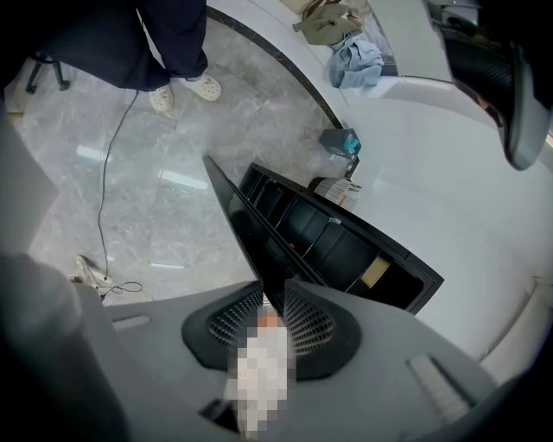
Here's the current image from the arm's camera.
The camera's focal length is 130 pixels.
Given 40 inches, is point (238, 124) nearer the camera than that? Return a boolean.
true

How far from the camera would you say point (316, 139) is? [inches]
It's roughly 40.4 inches from the lens.

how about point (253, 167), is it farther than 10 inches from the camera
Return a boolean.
true

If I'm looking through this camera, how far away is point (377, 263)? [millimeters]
Point (377, 263) sits about 333 millimeters away.

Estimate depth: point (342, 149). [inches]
Close to 35.9 inches.

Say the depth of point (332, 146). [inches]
That's 38.5 inches.

